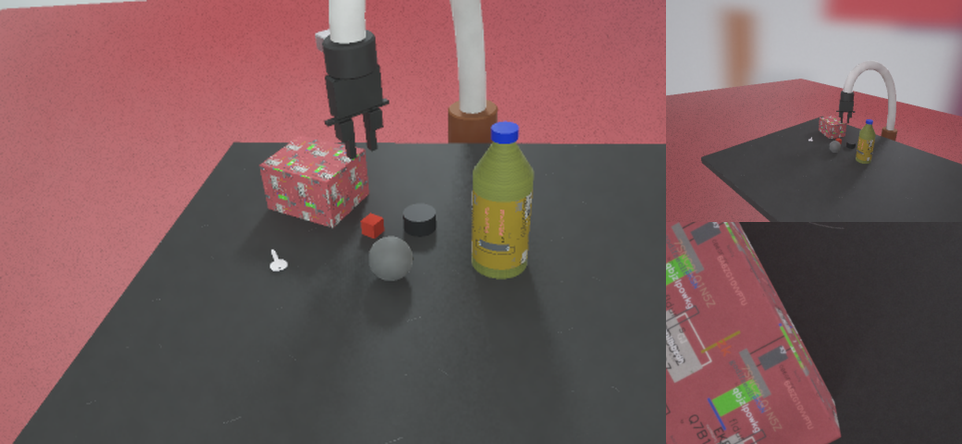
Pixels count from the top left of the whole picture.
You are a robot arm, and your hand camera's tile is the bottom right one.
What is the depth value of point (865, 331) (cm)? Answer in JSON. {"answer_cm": 22.6}
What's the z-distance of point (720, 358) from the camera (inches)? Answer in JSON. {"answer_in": 5.8}
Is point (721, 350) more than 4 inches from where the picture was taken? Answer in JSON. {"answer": true}
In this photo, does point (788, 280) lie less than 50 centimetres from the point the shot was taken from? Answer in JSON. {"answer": true}
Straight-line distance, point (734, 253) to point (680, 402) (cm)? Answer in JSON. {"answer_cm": 5.7}
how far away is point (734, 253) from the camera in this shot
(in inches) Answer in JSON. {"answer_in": 5.8}
